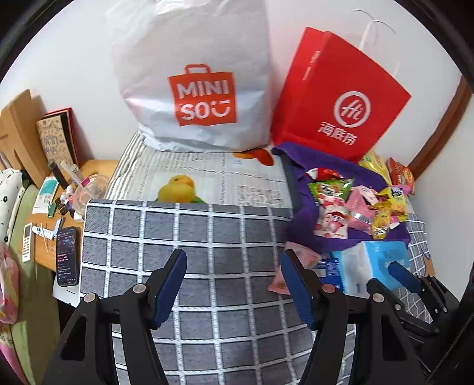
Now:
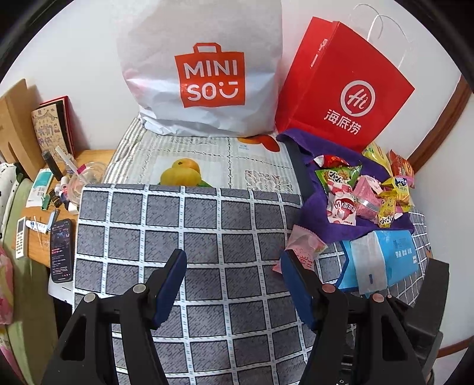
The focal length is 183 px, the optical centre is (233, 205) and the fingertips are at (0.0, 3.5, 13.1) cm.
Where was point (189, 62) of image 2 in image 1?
[182, 82]
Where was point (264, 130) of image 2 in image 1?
[259, 144]
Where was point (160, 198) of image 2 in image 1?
[157, 214]
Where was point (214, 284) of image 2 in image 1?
[204, 293]
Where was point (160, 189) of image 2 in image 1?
[156, 206]
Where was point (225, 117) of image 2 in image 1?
[218, 134]
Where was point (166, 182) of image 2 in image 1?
[163, 198]
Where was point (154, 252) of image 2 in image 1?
[151, 262]
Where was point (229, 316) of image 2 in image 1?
[217, 322]
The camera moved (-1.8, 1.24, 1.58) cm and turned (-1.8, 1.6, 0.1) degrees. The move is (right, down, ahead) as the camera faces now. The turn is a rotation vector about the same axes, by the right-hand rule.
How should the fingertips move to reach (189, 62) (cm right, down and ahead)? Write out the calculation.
Same point in image 1: (182, 82)
Lens distortion: large, but it has little effect on this depth
Without the rotation = (182, 82) rotated by (1.8, -1.6, -0.1) degrees = (175, 72)
Parallax in x = 175 − 189 = -14 px
Pixels from centre = 175 − 233 = -58 px
Depth = (focal length × move right − pixels from centre × move ahead) / parallax = (183 × (-1.8) − (-58) × 1.58) / (-14) = (-329.4 − (-91.64)) / (-14) = -237.76 / (-14) = 17.0 cm
Right of the camera ≈ -5.5 cm
Down from the camera ≈ -17.9 cm
Offset = (right, down, depth) − fingertips = (-5.5, -17.9, 17.0) − (0.0, 3.5, 13.1) = (-5.5, -21.4, 3.9) cm
Is that point where the fingertips would close? no
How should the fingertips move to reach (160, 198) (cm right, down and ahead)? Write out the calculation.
Same point in image 1: (157, 214)
Lens distortion: too large to triangulate
Depth ≈ 19.0 cm
Right of the camera ≈ -8.0 cm
Down from the camera ≈ -0.8 cm
Offset = (right, down, depth) − fingertips = (-8.0, -0.8, 19.0) − (0.0, 3.5, 13.1) = (-8.0, -4.3, 5.9) cm
Is that point where the fingertips would close? no
